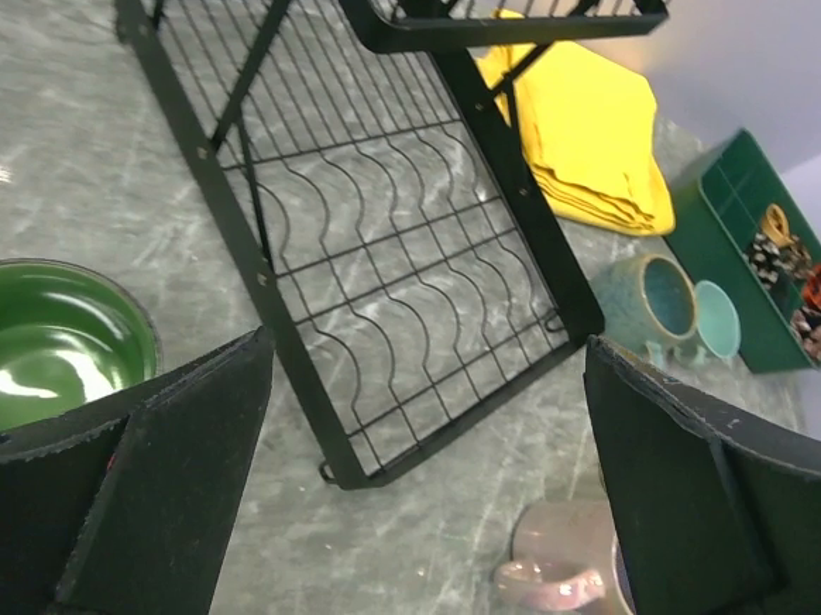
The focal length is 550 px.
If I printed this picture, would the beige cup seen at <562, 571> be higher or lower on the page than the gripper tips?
In the picture, the beige cup seen at <562, 571> appears lower than the gripper tips.

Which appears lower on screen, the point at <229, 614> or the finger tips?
In the picture, the point at <229, 614> appears lower than the finger tips.

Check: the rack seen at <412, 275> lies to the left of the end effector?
Yes.

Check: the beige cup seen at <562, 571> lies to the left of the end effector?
No.

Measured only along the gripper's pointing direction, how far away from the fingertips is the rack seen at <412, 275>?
24.0 centimeters along the approach axis.

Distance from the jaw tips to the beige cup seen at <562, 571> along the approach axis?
The beige cup seen at <562, 571>: 1.1 centimeters.

